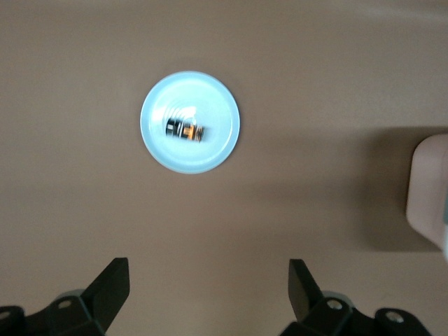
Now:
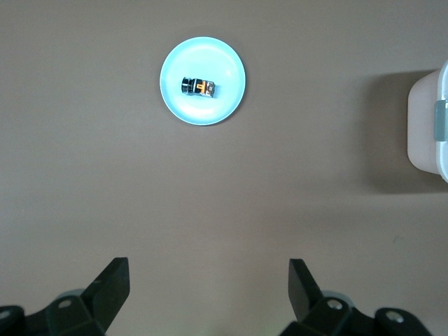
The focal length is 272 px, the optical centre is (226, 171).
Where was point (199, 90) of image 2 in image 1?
[187, 136]
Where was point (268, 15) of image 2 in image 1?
[269, 51]
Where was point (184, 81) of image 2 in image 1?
[169, 122]
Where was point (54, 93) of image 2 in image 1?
[13, 123]
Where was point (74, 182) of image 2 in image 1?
[38, 225]
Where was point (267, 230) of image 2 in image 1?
[255, 284]
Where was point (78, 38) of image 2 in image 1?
[42, 59]
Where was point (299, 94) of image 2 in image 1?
[298, 142]
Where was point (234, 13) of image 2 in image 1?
[230, 46]
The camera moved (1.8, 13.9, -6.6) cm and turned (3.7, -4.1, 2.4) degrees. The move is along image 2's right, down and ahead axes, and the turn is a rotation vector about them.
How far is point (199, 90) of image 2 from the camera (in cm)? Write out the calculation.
Match in image 1: (187, 136)
Lens distortion: small
With the camera's turn undone = (187, 136) rotated by (-3.7, 4.1, -2.4) degrees = (206, 155)
Shift in y = 155 − 90 = 65 px
Pixels from centre = 155 − 171 = -16 px
Depth = (focal length × move down − pixels from centre × move ahead) ÷ shift = (272 × 13.9 − (-16) × (-6.6)) ÷ 65 = (3780.8 − 105.6) ÷ 65 = 3675.2 ÷ 65 = 56.5 cm
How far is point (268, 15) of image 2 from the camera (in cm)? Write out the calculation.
Match in image 1: (269, 51)
Lens distortion: small
With the camera's turn undone = (269, 51) rotated by (-3.7, 4.1, -2.4) degrees = (283, 68)
Shift in y = 68 − 15 = 53 px
Pixels from centre = 68 − 171 = -103 px
Depth = (focal length × move down − pixels from centre × move ahead) ÷ shift = (272 × 13.9 − (-103) × (-6.6)) ÷ 53 = (3780.8 − 679.8) ÷ 53 = 3101 ÷ 53 = 58.5 cm
